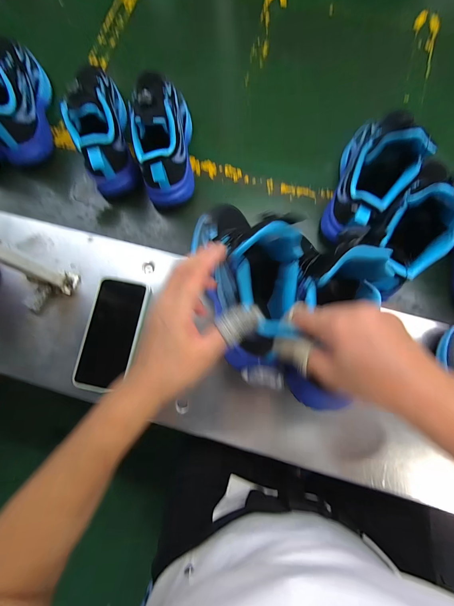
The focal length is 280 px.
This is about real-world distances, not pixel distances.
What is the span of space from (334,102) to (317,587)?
0.658 metres

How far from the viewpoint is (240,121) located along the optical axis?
0.533 metres

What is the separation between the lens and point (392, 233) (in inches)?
14.25

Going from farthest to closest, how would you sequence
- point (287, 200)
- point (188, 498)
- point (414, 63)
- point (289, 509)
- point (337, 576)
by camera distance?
point (414, 63)
point (287, 200)
point (188, 498)
point (289, 509)
point (337, 576)

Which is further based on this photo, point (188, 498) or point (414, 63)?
point (414, 63)

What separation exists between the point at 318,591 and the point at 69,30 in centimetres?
93.4

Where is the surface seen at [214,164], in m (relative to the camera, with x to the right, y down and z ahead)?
(-0.023, -0.243, 0.495)

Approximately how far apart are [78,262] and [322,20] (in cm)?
65.5

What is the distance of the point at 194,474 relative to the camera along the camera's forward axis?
1.384 feet

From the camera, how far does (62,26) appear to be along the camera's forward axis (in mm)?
584

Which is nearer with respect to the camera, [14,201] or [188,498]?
[188,498]

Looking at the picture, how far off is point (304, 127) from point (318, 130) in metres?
0.024

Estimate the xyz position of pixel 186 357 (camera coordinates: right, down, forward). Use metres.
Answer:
(-0.035, 0.046, 0.238)

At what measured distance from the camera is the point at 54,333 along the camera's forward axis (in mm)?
431

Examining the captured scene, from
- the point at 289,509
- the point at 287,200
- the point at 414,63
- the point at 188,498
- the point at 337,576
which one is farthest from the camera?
the point at 414,63

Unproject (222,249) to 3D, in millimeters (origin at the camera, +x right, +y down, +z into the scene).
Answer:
(-4, -51, 270)

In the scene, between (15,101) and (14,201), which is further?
(14,201)

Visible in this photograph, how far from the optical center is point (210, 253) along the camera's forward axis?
0.265 metres

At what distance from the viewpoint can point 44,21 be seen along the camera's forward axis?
585mm

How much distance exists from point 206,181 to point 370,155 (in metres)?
0.256

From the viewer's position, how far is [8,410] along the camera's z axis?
46.85 inches

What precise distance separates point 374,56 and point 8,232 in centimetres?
72.9

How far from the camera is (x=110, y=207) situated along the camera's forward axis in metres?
0.494
